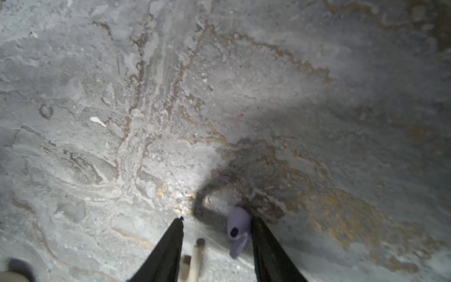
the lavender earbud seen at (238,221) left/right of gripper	right
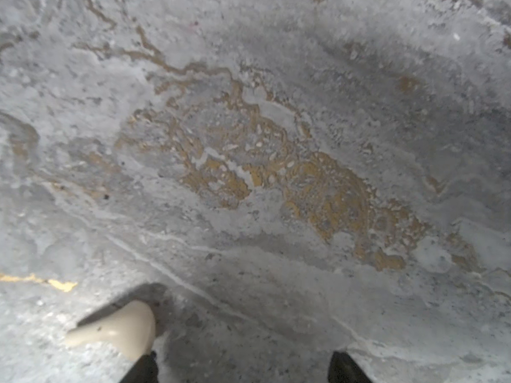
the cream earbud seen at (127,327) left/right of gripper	left
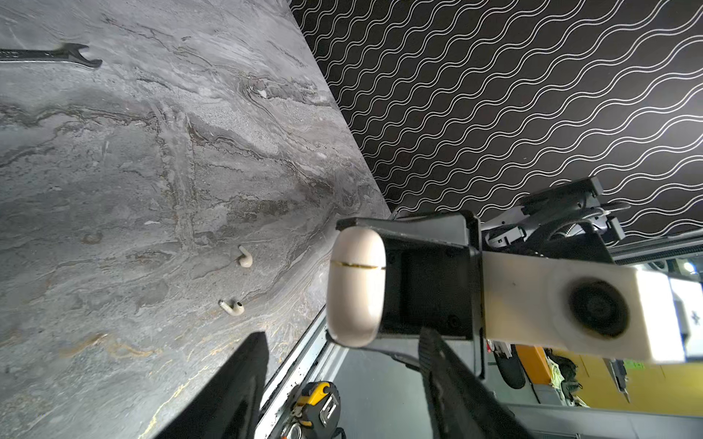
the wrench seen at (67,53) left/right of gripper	left
